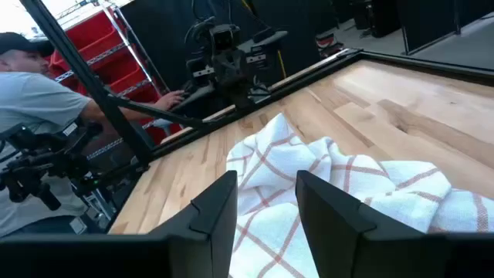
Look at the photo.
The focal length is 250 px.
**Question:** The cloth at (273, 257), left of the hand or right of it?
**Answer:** right

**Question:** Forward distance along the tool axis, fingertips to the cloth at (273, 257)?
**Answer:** ~129 millimeters

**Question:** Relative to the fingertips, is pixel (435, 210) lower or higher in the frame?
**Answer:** lower

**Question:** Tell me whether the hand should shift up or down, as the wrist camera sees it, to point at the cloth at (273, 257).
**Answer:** down

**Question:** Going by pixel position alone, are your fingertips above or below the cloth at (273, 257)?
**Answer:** above

